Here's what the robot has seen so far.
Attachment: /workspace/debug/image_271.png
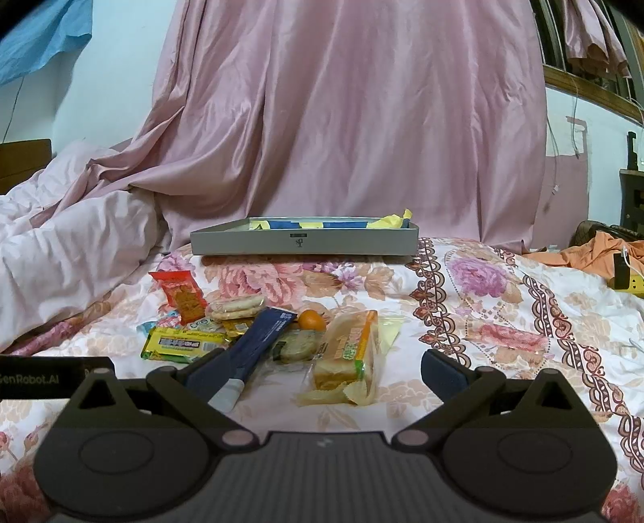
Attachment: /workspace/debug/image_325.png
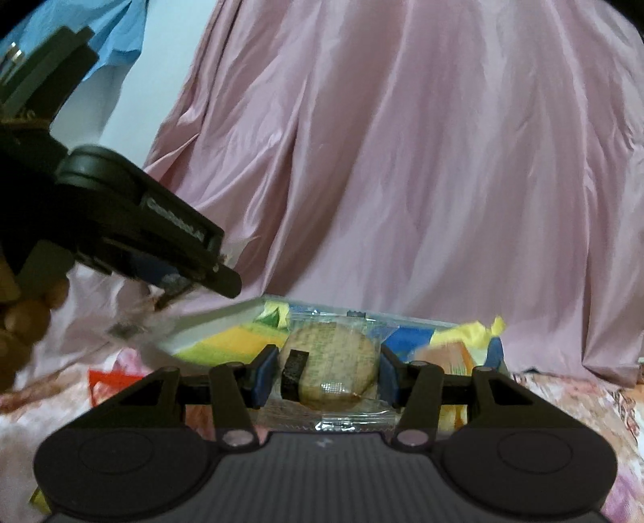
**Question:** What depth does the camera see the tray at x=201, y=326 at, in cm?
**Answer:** 36 centimetres.

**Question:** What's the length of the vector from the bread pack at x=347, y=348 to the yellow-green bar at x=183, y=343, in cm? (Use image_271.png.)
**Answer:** 20 centimetres.

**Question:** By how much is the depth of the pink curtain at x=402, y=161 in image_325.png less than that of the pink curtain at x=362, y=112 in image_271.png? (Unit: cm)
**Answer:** 14 centimetres.

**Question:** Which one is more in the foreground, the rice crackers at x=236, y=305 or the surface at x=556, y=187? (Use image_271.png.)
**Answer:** The rice crackers at x=236, y=305.

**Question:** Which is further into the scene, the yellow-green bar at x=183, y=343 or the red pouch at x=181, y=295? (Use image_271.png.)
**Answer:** The red pouch.

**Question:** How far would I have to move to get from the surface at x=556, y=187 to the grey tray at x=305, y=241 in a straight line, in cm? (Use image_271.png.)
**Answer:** 77 centimetres.

